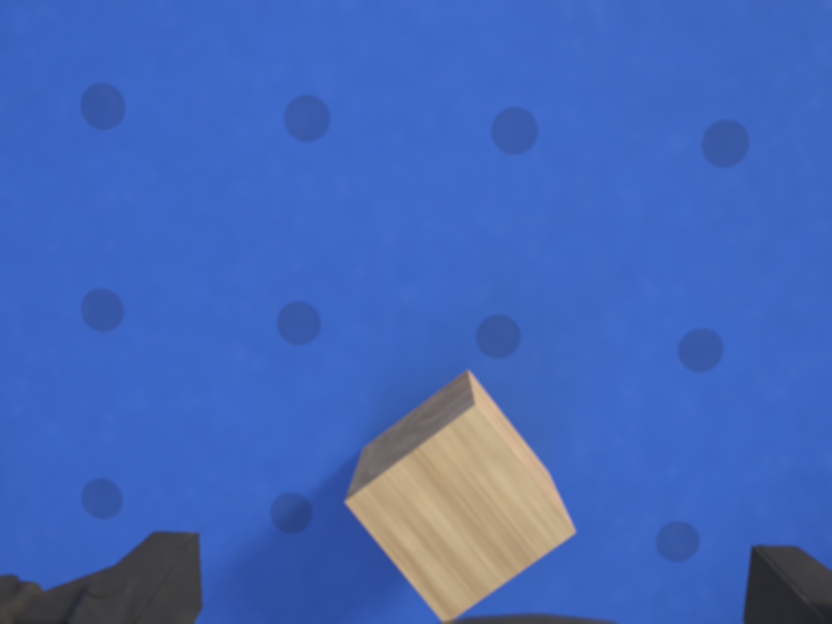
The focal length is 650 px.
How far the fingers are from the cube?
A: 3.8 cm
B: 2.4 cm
B
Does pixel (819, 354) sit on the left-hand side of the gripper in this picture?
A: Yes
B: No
B
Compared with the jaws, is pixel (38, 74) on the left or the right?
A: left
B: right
A
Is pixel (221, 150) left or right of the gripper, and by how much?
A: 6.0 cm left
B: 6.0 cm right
A
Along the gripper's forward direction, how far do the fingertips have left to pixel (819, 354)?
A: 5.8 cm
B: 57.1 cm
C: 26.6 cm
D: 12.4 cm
A
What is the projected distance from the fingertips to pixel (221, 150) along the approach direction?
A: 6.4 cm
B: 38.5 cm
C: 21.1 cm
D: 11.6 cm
A
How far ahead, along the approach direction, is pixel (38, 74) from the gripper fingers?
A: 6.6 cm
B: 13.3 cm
A
